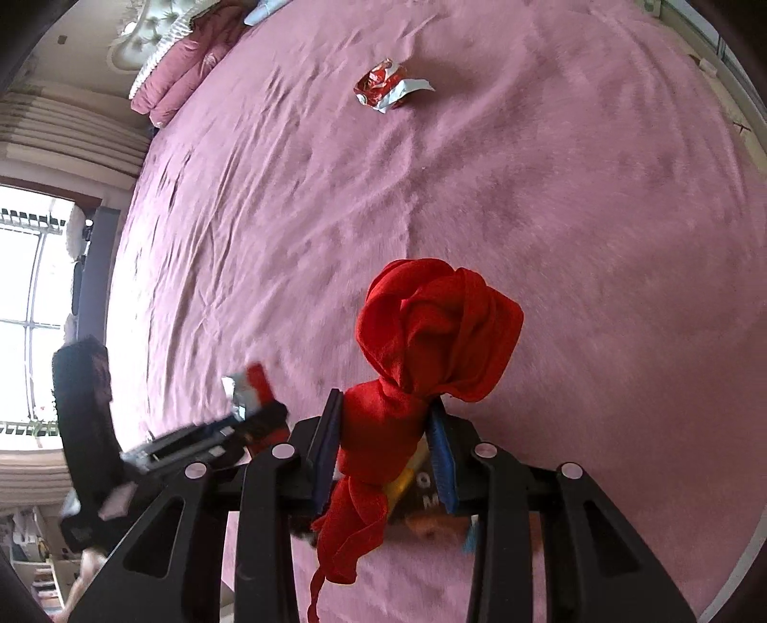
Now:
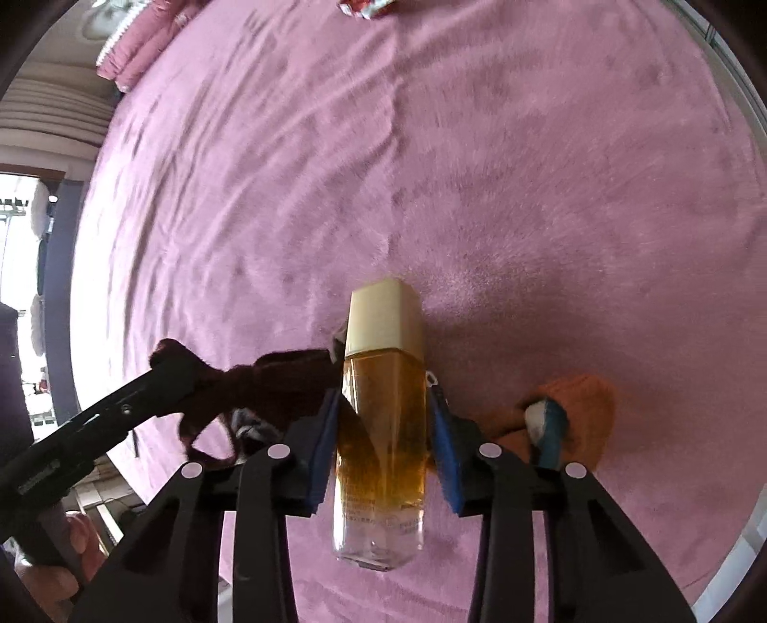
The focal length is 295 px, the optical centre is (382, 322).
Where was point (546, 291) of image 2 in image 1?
[525, 420]
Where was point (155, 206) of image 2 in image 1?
[195, 272]
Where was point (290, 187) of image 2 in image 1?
[319, 298]
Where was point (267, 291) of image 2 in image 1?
[302, 388]
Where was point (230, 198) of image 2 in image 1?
[266, 292]
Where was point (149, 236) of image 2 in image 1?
[190, 300]
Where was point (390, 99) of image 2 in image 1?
[405, 223]
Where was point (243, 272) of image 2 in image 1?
[281, 366]
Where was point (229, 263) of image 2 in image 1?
[268, 354]
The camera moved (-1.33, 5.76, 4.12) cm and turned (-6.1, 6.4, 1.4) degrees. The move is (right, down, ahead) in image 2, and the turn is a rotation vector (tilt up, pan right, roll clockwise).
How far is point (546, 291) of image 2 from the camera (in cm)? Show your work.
Same point in image 1: (525, 420)
Lens distortion: too large to triangulate
Estimated depth ~ 13.5 cm
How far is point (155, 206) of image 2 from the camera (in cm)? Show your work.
Same point in image 1: (195, 272)
Lens distortion: too large to triangulate
Estimated depth ~ 30.6 cm
